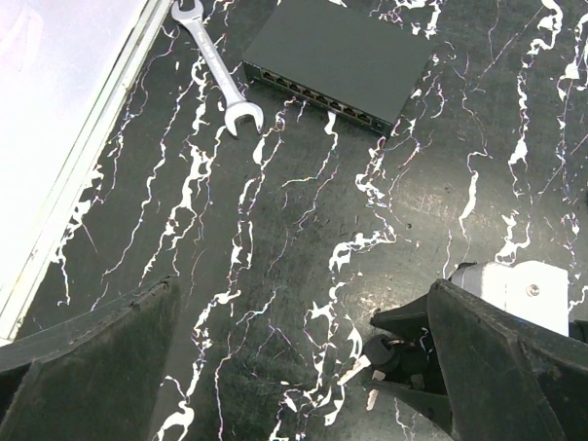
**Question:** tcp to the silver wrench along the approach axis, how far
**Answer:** 270mm

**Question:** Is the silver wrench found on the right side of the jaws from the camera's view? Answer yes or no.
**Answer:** no

